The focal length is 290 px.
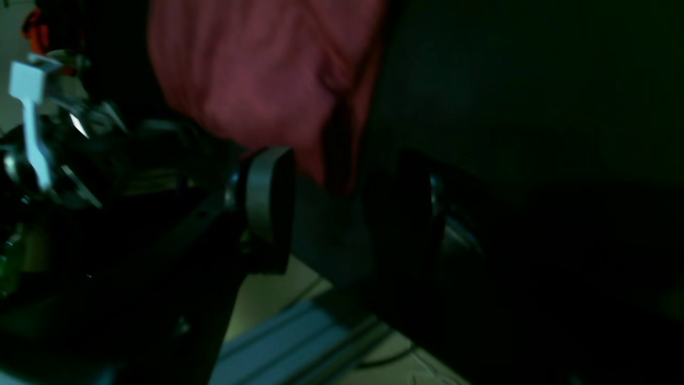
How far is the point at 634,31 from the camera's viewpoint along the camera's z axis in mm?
82

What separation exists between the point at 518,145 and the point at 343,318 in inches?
8.96

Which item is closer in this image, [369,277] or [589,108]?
[589,108]

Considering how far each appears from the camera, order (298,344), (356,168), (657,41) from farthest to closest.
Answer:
(298,344) → (356,168) → (657,41)

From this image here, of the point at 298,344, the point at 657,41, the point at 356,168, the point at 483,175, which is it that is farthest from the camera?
the point at 298,344

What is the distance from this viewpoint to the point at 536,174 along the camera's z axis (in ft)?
0.345

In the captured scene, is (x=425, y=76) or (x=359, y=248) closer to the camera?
(x=425, y=76)

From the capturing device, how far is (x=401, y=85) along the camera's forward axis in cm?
13.7

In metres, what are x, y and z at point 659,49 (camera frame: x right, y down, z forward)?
(0.087, -0.040, 0.079)

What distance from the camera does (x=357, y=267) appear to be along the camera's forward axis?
18.3 cm

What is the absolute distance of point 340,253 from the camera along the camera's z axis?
193mm

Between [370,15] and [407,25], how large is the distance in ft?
0.061

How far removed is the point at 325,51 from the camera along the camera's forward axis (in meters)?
0.158

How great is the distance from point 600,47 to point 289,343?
26.5cm

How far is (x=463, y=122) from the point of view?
0.121m

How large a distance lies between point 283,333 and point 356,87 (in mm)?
215

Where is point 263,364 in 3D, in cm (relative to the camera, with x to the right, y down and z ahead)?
(-6.2, 13.4, 22.7)

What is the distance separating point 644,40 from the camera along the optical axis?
0.264ft

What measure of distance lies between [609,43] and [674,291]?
0.252 ft

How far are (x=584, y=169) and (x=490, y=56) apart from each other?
0.052 meters

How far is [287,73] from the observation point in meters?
0.176

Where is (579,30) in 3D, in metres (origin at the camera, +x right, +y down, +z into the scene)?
(0.074, -0.051, 0.090)

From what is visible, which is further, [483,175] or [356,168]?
[356,168]
